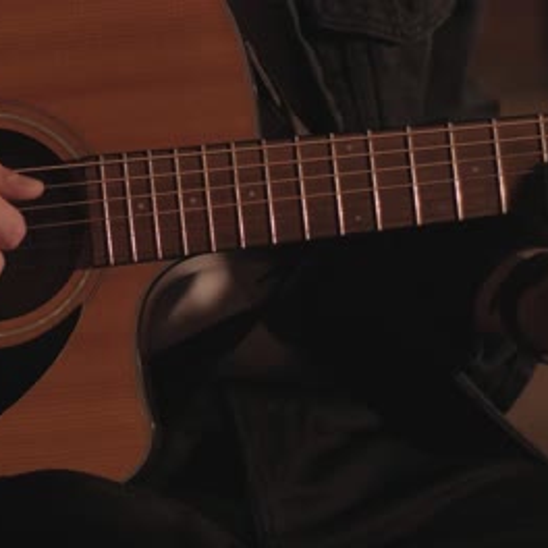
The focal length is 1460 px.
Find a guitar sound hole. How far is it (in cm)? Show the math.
Pixel: (42, 235)
Edges: (28, 312), (38, 142)
Apparent span = √((38 − 28)² + (312 − 142)²) = 170 px
Real span ≈ 8.8 cm
Depth = focal length × real span / apparent span = 1460 × 8.8 / 170 = 75.6 cm
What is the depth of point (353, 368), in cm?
83.0
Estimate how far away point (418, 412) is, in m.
0.816
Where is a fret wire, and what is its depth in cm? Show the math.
Pixel: (129, 206)
Edges: (125, 152), (135, 260)
Apparent span = √((135 − 125)² + (260 − 152)²) = 108 px
Real span ≈ 5.5 cm
Depth = focal length × real span / apparent span = 1460 × 5.5 / 108 = 74.4 cm
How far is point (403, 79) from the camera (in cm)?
82.8
